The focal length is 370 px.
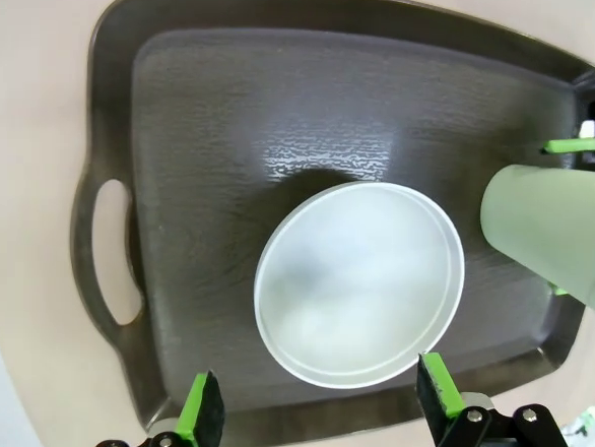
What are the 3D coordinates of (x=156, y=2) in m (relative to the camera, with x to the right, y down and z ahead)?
(-0.076, -0.122, 0.167)

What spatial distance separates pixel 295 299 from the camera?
22.8 cm

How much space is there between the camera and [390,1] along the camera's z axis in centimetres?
19.8

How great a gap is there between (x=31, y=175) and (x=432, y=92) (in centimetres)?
25.7

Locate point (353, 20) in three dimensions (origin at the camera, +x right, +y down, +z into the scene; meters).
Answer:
(0.034, -0.123, 0.199)

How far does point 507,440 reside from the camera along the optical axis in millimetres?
77

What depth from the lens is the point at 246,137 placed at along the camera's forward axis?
0.206 metres

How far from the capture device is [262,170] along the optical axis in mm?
213

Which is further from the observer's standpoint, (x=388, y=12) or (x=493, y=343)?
(x=493, y=343)

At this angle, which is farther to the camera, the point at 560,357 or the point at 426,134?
the point at 560,357

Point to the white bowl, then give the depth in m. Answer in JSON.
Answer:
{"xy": [358, 284], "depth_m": 0.238}

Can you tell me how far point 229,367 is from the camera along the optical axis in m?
0.237

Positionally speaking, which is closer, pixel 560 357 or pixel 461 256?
pixel 461 256

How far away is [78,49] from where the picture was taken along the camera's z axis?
164mm

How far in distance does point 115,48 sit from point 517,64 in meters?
0.292

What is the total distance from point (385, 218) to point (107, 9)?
0.210 meters

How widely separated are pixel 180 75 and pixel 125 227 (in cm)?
9.1

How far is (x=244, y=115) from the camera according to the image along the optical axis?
0.202 m
